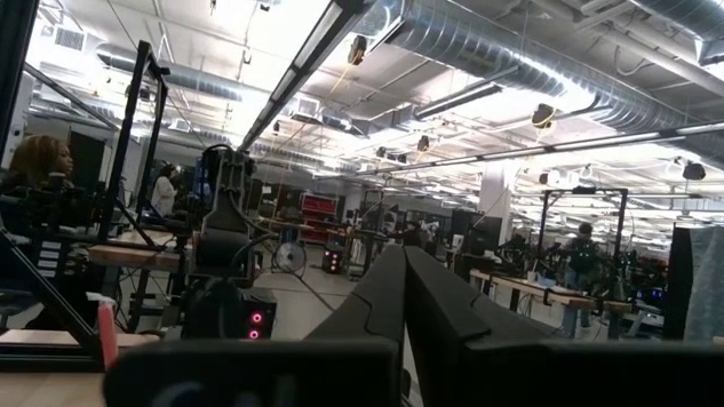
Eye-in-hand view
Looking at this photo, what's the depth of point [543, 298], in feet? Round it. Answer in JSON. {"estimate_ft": 8}
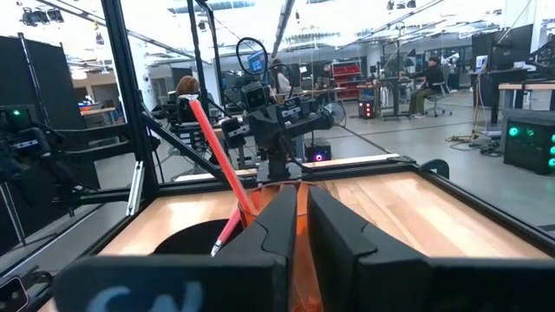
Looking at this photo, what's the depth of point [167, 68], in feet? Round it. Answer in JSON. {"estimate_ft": 12}
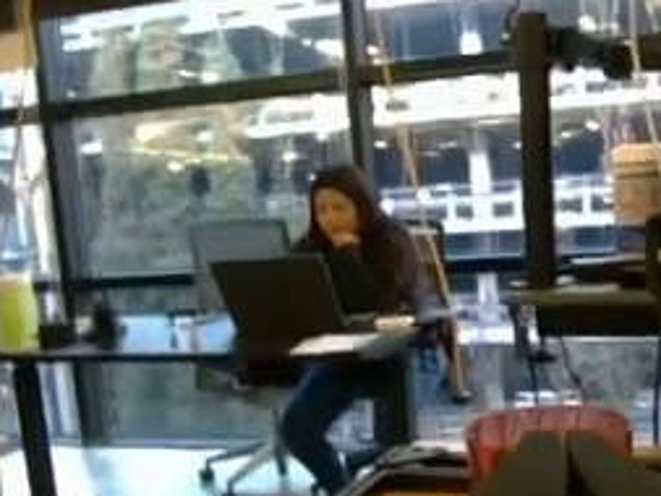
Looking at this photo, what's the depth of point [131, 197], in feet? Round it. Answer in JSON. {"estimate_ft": 13}
